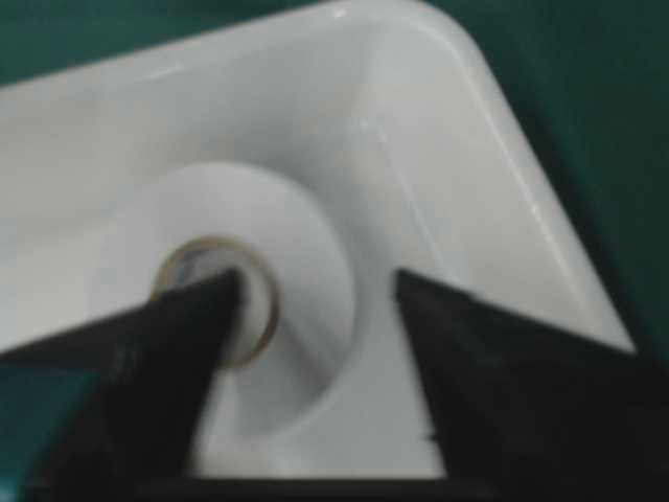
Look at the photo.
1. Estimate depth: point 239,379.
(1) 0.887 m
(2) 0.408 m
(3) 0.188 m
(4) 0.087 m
3
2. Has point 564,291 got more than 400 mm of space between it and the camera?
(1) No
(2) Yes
1
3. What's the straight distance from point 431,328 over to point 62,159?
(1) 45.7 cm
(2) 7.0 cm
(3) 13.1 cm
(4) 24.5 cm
3
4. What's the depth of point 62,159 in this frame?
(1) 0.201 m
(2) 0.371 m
1
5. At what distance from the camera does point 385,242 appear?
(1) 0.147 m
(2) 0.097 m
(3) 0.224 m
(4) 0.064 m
3
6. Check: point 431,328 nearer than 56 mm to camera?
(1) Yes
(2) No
2
